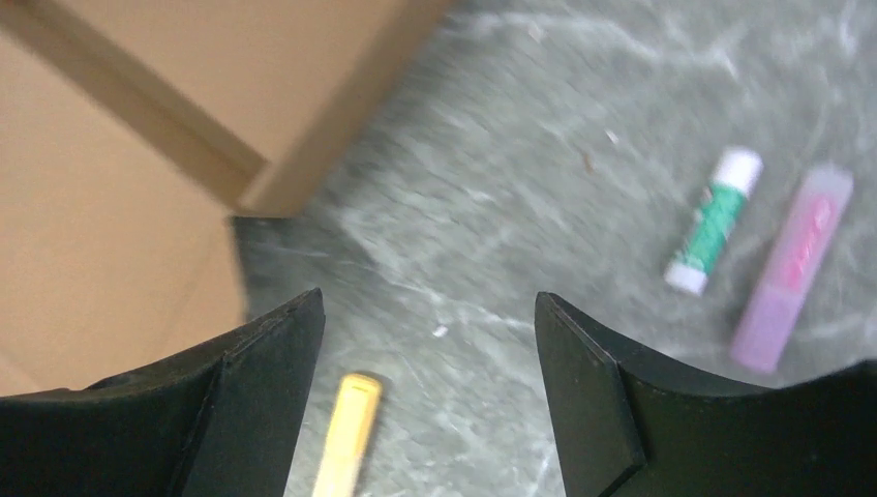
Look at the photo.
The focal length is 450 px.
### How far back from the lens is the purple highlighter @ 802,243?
roughly 9 in

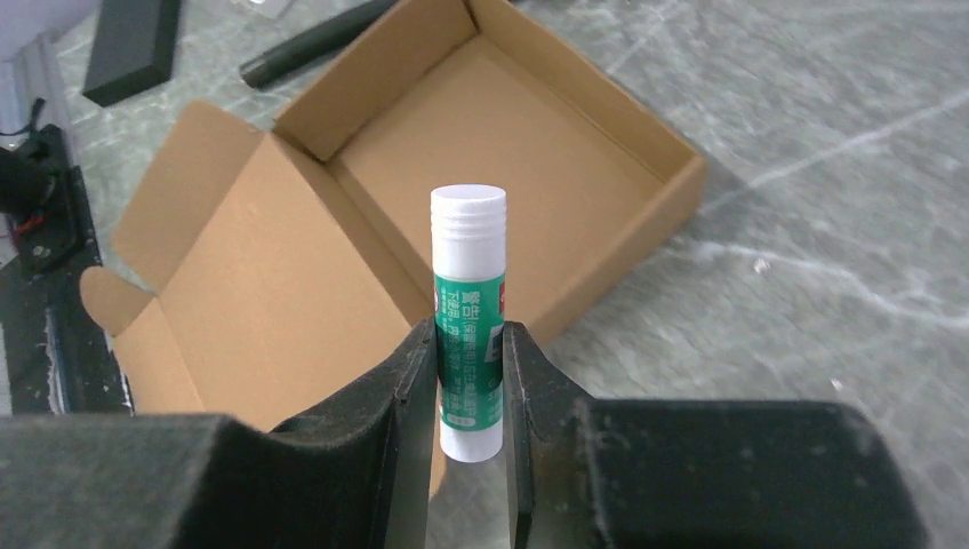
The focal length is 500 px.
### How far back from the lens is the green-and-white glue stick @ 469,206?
roughly 5 in

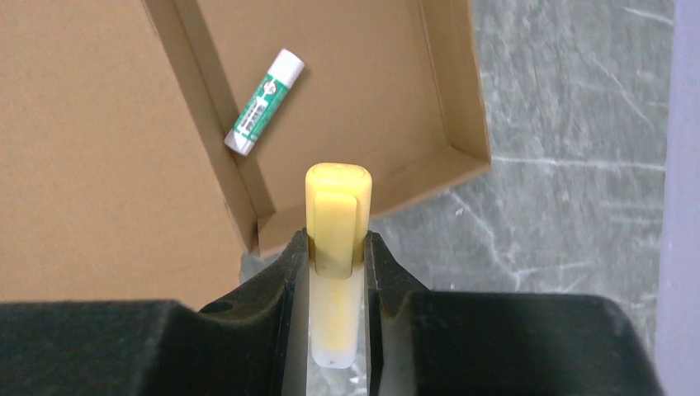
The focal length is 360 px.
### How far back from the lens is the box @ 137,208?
roughly 9 in

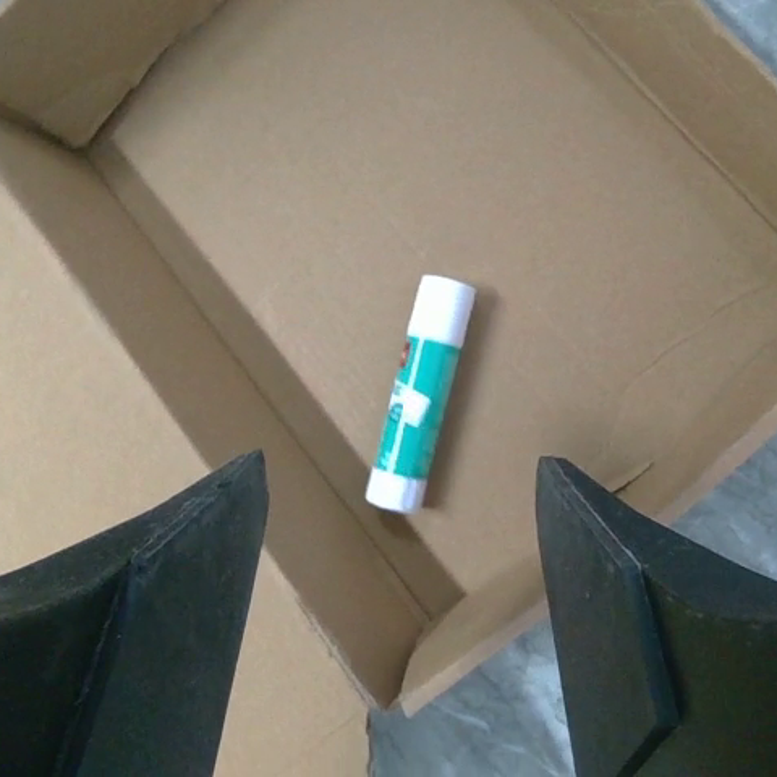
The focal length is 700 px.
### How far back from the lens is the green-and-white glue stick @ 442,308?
roughly 9 in

